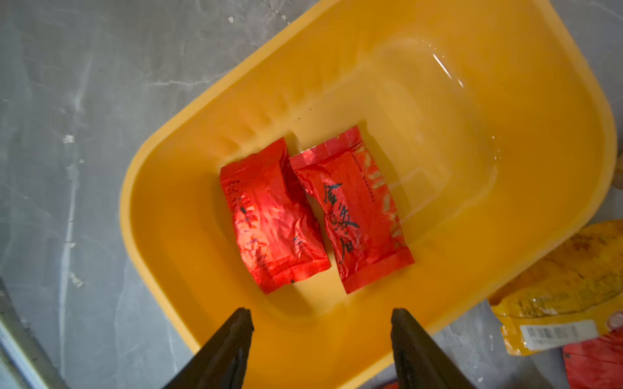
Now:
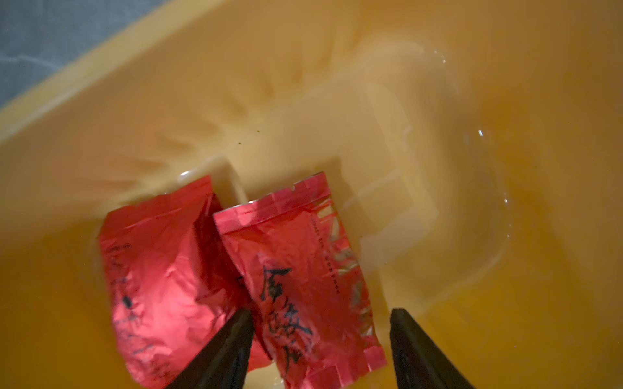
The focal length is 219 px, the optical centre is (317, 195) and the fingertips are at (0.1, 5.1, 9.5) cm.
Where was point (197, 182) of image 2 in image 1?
[275, 143]
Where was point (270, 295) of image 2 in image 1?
[329, 201]
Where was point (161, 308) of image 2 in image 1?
[262, 213]
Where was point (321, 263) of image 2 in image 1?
[361, 181]
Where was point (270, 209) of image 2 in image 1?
[323, 153]
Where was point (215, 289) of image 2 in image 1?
[294, 202]
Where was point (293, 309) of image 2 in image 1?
[345, 210]
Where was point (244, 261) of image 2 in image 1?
[311, 182]
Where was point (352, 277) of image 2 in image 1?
[382, 190]
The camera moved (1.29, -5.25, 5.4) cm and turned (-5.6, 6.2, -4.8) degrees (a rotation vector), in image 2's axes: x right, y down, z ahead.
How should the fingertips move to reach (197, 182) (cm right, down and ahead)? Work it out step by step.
Same point in image 1: (275, 143)
Lens distortion: small
Without the rotation = (275, 143) rotated by (5.6, -6.2, 4.8) degrees = (254, 113)
Disparity in y = 113 - 182 = -69 px
Pixels from centre = 113 - 195 = -82 px
Depth = (focal length * move down - pixels from centre * move ahead) / disparity = (219 * (-5.25) - (-82) * 5.4) / (-69) = (-1149.75 - (-442.8)) / (-69) = -706.95 / (-69) = 10.2 cm
Right of the camera = (x - centre x) * depth / focal length = (197 - 317) * 10.2 / 219 = -5.6 cm
Down from the camera = (y - centre y) * depth / focal length = (182 - 195) * 10.2 / 219 = -0.6 cm
Offset = (right, down, depth) - fingertips = (-5.6, -0.6, 10.2) - (0.1, 5.1, 9.5) = (-5.7, -5.7, 0.7) cm
Between the fingers? no
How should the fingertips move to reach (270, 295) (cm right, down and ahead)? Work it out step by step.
Same point in image 1: (329, 201)
Lens distortion: small
Without the rotation = (329, 201) rotated by (5.6, -6.2, 4.8) degrees = (306, 180)
Disparity in y = 180 - 295 = -115 px
Pixels from centre = 180 - 195 = -15 px
Depth = (focal length * move down - pixels from centre * move ahead) / disparity = (219 * (-5.25) - (-15) * 5.4) / (-115) = (-1149.75 - (-81)) / (-115) = -1068.75 / (-115) = 9.3 cm
Right of the camera ~ -2.0 cm
Down from the camera ~ 4.0 cm
Offset = (right, down, depth) - fingertips = (-2.0, 4.0, 9.3) - (0.1, 5.1, 9.5) = (-2.1, -1.1, -0.2) cm
Between the fingers? maybe
